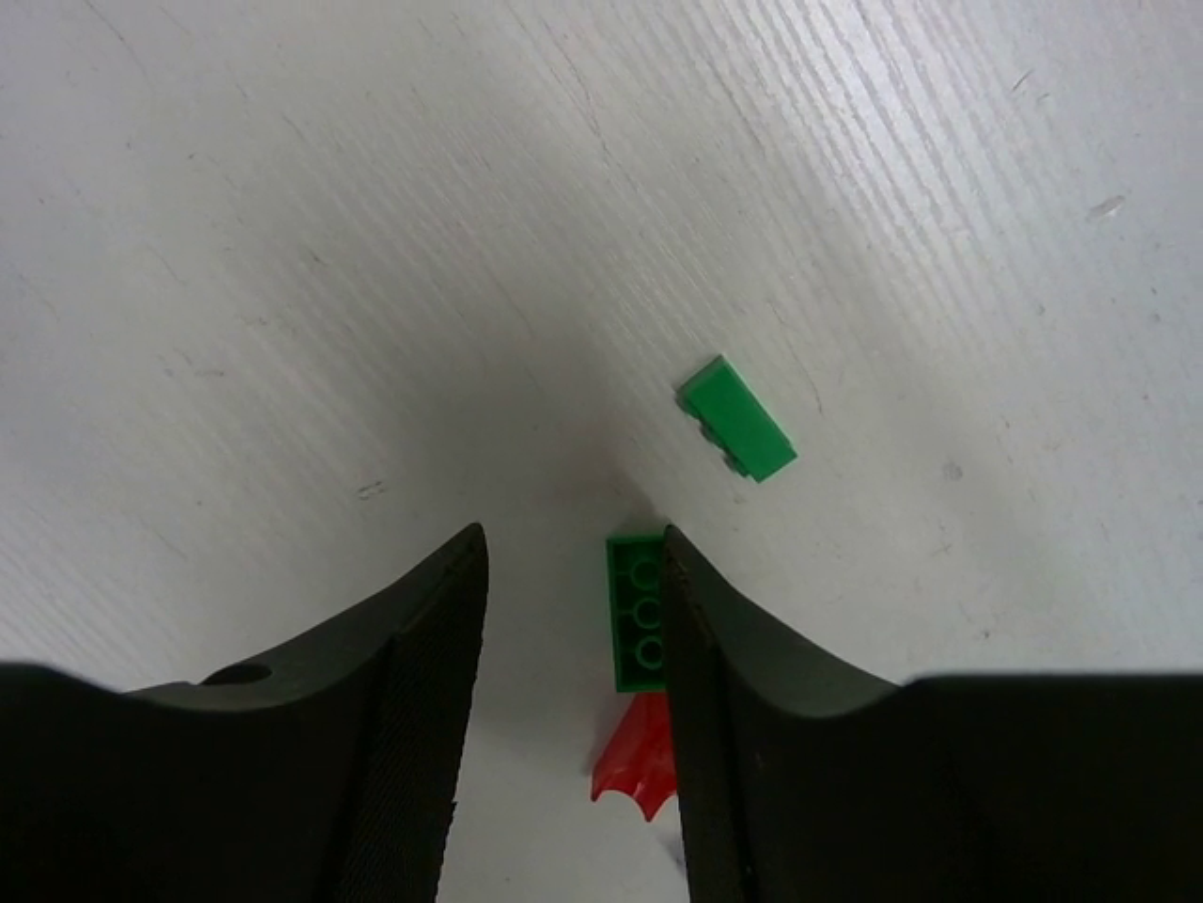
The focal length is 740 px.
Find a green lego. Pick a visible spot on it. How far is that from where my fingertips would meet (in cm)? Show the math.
Where the fingertips would meet: at (570, 544), depth ≈ 14.9 cm
Green lego: at (717, 396), depth ≈ 14.0 cm
Ahead = object depth - fingertip depth = 14.0 - 14.9 = -0.9 cm
Right of the fingertips ≈ 2.8 cm
Down from the fingertips ≈ -2.9 cm
Straight-line distance = √(ahead² + right² + down²) = √((-0.9)² + 2.8² + (-2.9)²) = 4.1 cm
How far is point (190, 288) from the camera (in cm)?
14.4
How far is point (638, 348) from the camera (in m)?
0.14
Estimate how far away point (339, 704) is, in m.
0.07
